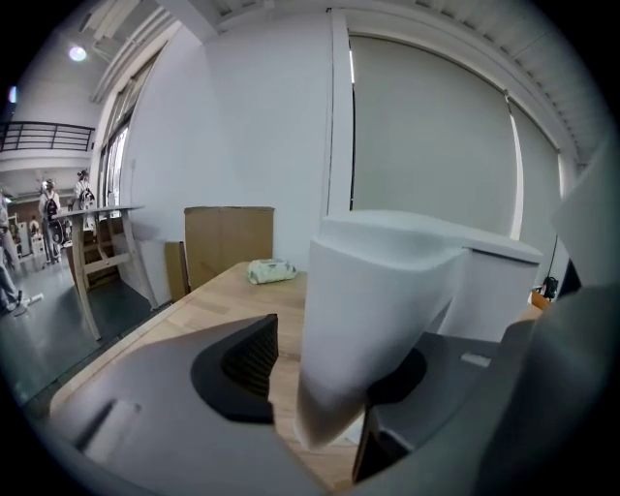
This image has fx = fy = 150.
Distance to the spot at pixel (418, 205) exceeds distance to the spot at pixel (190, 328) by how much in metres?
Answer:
0.51
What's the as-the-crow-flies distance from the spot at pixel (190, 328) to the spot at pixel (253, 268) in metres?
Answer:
0.26
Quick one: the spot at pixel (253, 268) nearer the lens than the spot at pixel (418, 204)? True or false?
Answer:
true
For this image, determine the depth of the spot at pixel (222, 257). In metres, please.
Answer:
0.77
